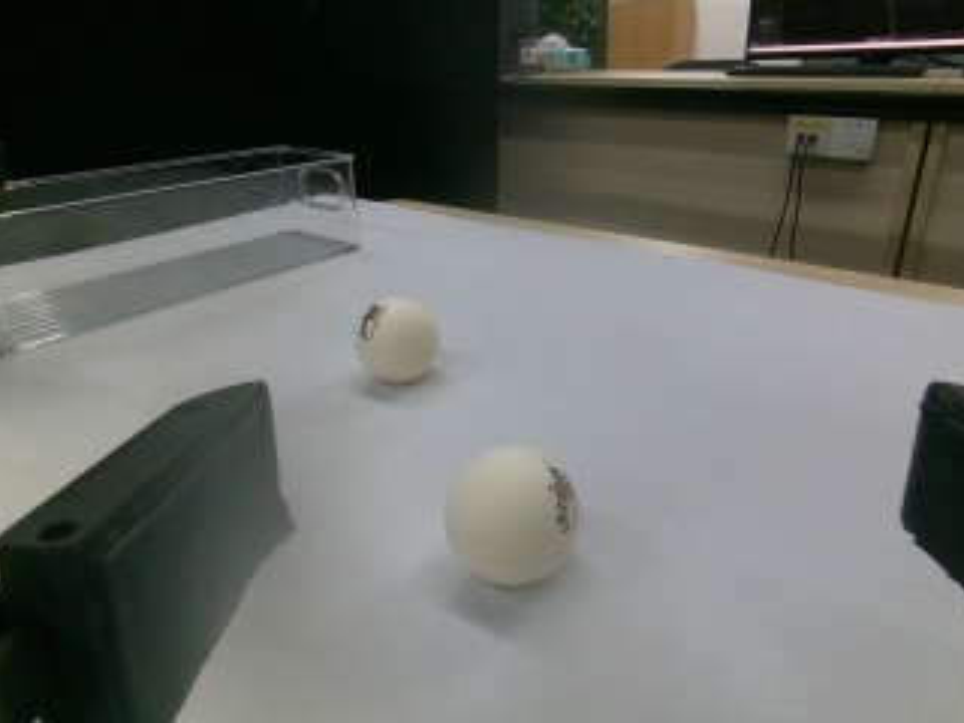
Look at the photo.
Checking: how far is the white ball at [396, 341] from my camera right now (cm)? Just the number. 29.3
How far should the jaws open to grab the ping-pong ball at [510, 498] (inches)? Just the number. 1.4
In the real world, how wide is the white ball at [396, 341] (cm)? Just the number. 3.7
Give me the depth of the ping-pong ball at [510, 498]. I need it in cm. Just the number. 17.7
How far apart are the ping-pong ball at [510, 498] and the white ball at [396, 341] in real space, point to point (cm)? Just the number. 13.6
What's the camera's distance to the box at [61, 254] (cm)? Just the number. 35.1
